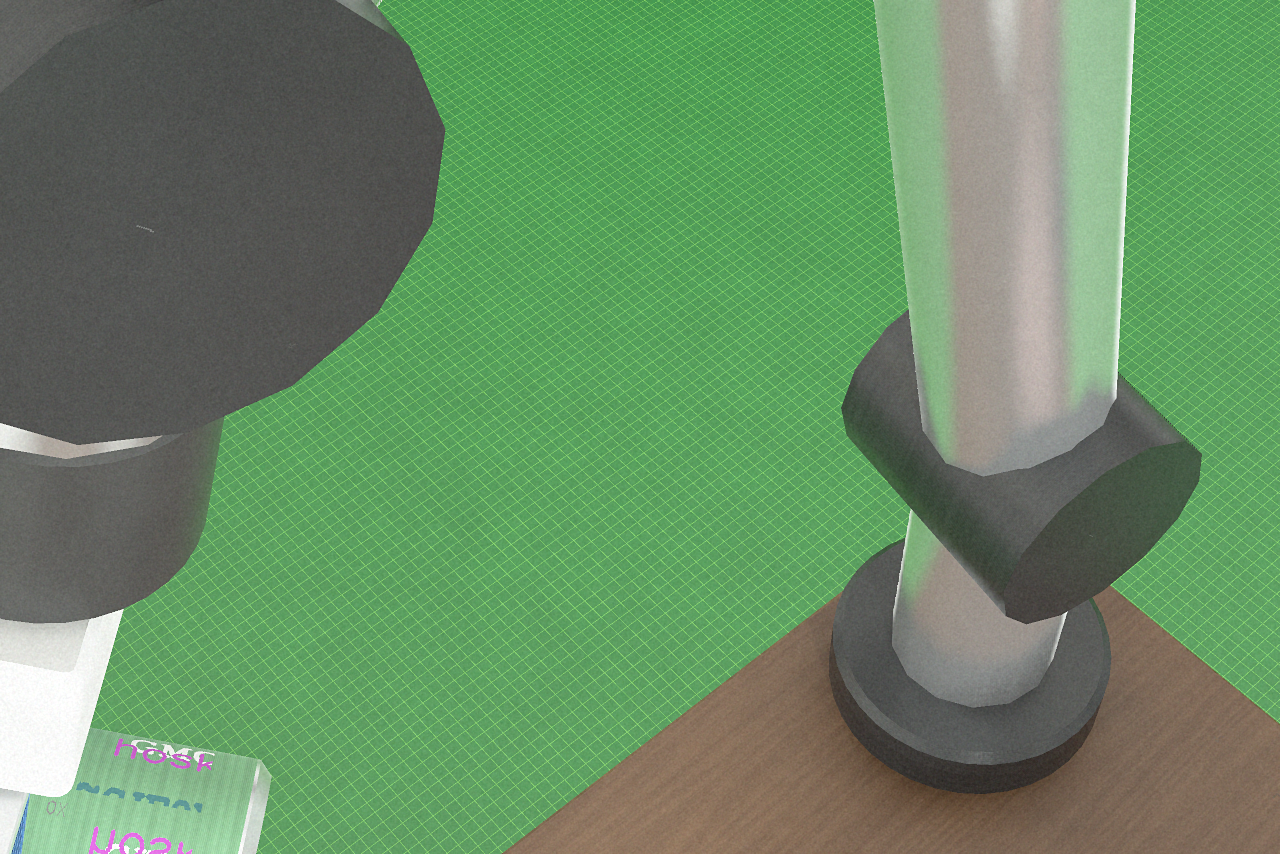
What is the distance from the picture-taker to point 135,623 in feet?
5.88

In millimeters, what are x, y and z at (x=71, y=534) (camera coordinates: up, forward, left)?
(-22, 391, 118)

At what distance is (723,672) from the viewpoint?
5.739 ft

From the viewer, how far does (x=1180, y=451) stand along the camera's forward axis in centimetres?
69.6

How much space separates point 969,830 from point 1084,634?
0.10 m

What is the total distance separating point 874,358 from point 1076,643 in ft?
0.65

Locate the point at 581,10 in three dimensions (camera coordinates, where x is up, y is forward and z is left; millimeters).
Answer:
(516, 2338, 72)

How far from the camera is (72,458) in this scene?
1.228 ft

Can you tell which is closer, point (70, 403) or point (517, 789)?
point (70, 403)

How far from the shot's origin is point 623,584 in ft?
5.94

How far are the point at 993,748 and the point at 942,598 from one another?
83 millimetres

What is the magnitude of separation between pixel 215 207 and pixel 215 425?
0.322 feet

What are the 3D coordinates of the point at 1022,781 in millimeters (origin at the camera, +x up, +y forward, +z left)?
(-156, 832, -168)

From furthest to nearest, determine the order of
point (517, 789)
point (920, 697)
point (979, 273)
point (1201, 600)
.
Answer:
1. point (1201, 600)
2. point (517, 789)
3. point (920, 697)
4. point (979, 273)

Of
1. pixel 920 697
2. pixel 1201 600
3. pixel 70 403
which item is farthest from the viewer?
pixel 1201 600

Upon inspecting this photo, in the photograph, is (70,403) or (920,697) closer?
(70,403)

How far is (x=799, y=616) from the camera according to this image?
1.79 metres

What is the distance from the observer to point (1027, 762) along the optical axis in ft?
2.68

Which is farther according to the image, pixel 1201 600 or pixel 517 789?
pixel 1201 600

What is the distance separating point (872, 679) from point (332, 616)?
103.8 cm

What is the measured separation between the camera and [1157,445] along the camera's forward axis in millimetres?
681

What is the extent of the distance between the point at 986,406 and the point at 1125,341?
139.9 centimetres

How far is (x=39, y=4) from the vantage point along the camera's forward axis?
0.28 meters
